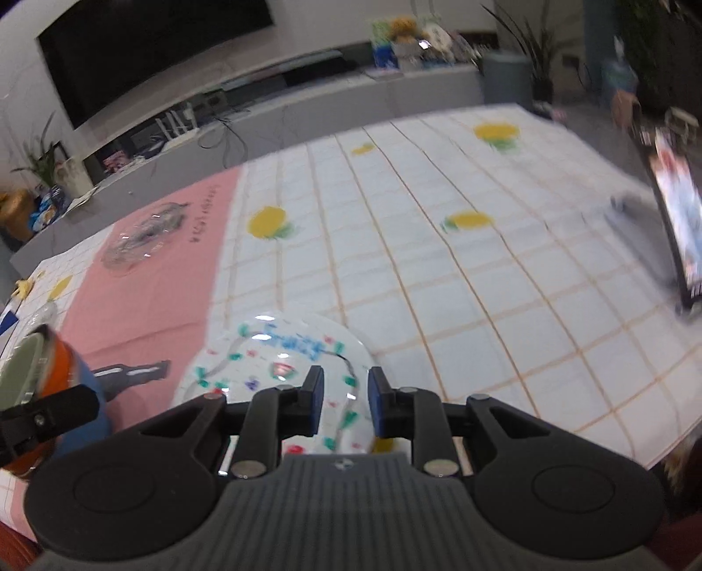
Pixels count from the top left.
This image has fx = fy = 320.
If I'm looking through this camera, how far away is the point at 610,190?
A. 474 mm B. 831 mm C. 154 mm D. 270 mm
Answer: D. 270 mm
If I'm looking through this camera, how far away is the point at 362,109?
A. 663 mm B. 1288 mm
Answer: B. 1288 mm
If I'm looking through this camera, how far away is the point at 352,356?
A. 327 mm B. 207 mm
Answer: B. 207 mm
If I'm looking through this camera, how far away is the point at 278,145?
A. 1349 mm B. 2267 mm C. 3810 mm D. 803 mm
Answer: A. 1349 mm
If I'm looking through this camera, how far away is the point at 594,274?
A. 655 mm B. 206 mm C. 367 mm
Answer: B. 206 mm
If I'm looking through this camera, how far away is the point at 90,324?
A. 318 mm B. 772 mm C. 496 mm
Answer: A. 318 mm
